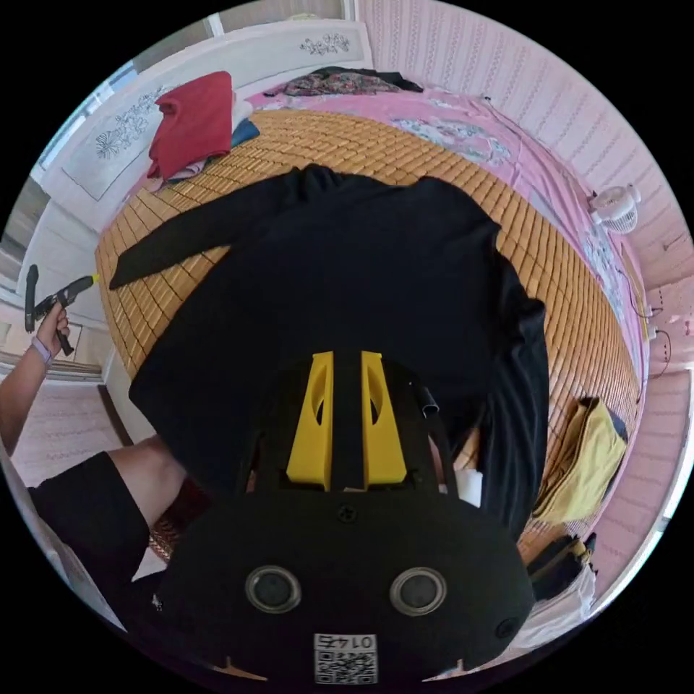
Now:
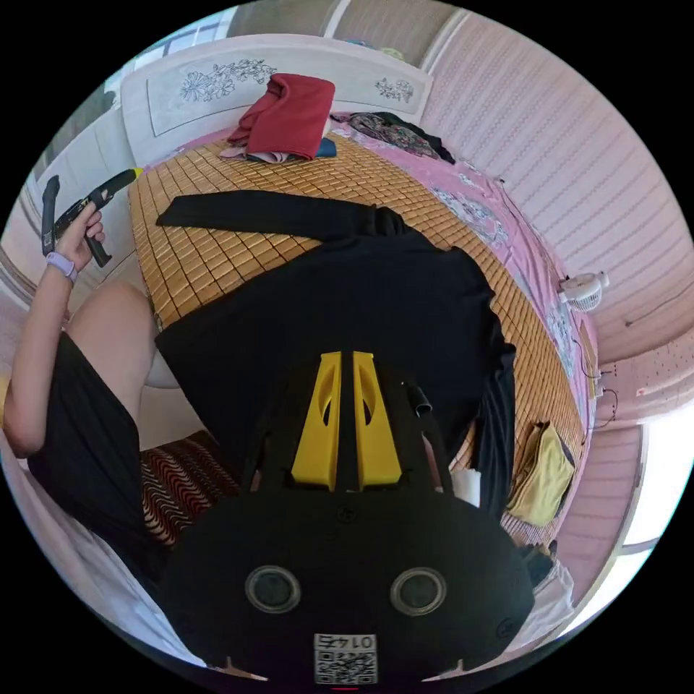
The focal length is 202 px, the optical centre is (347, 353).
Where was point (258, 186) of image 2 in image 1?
[179, 209]
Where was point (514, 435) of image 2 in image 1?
[547, 426]
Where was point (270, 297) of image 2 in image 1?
[194, 331]
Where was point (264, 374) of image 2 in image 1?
[203, 413]
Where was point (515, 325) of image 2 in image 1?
[541, 266]
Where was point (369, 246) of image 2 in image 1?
[290, 223]
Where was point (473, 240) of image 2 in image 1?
[458, 164]
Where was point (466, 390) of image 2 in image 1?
[462, 388]
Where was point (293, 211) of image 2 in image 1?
[209, 220]
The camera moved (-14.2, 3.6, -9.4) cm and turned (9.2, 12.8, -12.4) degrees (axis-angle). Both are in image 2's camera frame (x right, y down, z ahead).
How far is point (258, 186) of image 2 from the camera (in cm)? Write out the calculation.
In image 1: (179, 209)
Lens distortion: too large to triangulate
Estimated depth: about 35.2 cm
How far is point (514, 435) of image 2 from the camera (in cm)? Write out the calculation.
In image 1: (547, 426)
Lens distortion: too large to triangulate
Estimated depth: about 33.3 cm
